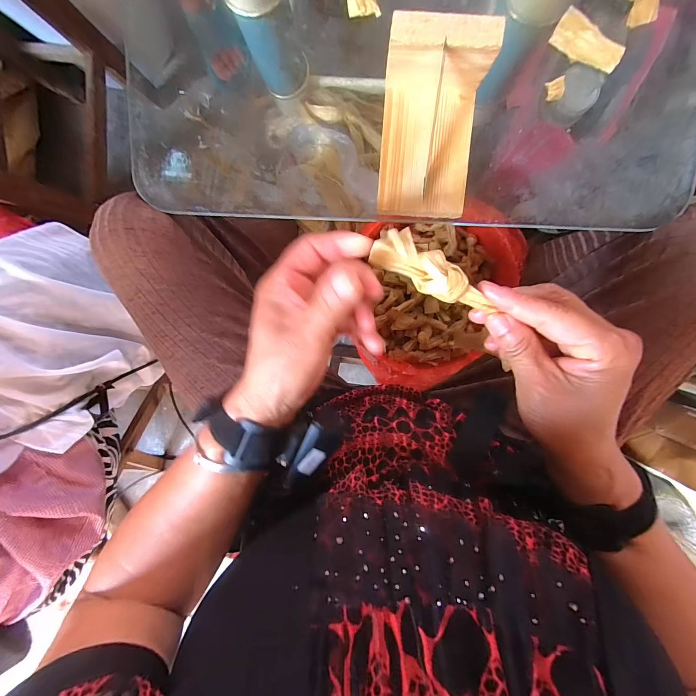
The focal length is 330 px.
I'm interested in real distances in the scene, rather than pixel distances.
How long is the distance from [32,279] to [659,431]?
1.080 meters

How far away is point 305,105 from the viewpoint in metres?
0.572

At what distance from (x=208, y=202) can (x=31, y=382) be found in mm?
289

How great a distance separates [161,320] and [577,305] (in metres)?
0.341

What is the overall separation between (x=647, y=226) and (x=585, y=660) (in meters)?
0.328

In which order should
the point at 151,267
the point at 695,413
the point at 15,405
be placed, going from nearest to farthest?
the point at 151,267, the point at 15,405, the point at 695,413

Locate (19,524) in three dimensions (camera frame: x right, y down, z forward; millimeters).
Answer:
(-368, 198, 377)

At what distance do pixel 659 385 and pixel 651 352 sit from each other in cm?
3.5

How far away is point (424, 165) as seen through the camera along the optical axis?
284 millimetres

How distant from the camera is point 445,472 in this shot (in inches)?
10.94

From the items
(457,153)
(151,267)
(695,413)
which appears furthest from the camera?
(695,413)

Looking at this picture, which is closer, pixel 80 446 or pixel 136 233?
pixel 136 233

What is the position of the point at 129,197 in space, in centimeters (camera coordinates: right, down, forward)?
(-20.3, -13.9, 31.4)

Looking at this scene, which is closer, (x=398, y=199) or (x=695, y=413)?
(x=398, y=199)

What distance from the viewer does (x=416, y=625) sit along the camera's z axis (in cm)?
15.4

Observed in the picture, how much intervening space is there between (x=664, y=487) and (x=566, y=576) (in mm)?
730

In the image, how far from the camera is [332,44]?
1.986ft

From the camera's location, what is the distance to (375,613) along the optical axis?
15.2cm

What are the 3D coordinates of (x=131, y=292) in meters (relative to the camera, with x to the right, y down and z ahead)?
(-0.204, -0.053, 0.318)

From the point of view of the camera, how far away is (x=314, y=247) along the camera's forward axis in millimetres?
236

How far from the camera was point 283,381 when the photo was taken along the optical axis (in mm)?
219

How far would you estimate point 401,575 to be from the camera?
0.169m

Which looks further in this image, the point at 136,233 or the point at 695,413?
the point at 695,413
